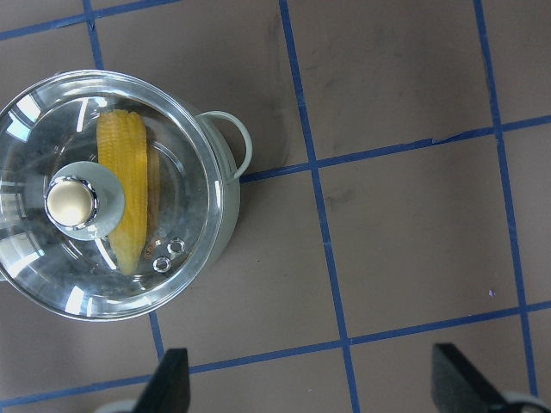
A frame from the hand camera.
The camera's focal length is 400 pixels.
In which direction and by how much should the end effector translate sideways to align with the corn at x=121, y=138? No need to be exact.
0.18m to the left
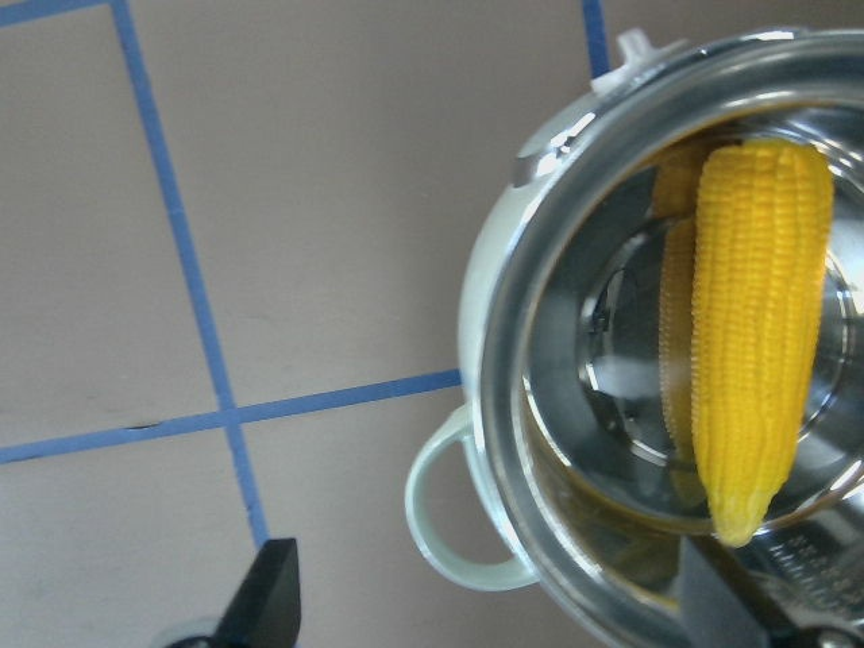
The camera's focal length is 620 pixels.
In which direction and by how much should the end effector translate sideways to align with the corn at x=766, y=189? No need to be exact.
0.11m to the right
